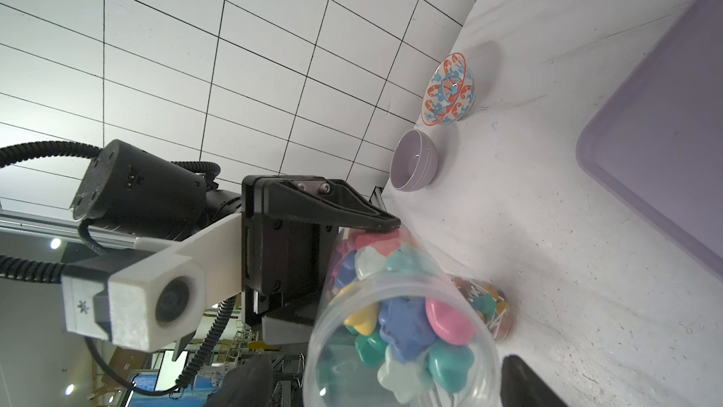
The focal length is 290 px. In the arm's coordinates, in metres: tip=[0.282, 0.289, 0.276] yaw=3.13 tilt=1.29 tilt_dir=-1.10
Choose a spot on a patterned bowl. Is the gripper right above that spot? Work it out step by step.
Patterned bowl: at (457, 104)
Spot straight below the gripper: (690, 391)
Gap right in the picture: about -0.118 m
Gap up in the picture: about 0.380 m
Picture right, in the arm's axes = (cos(yaw), sin(yaw)) = (cos(3.13), sin(3.13)) = (-1.000, 0.012)
Picture up, in the arm's axes = (-sin(yaw), cos(yaw)) = (-0.012, -1.000)
Move = gap right * picture right + gap up * picture up = -0.118 * (-1.000, 0.012) + 0.380 * (-0.012, -1.000) = (0.113, -0.381) m
Goal = tip + move = (0.282, 0.289) + (0.113, -0.381) = (0.395, -0.092) m
Distance to move = sqrt(0.113^2 + (-0.381)^2) = 0.397 m
Lined up (within 0.02 m)? 0.397 >= 0.02, so no
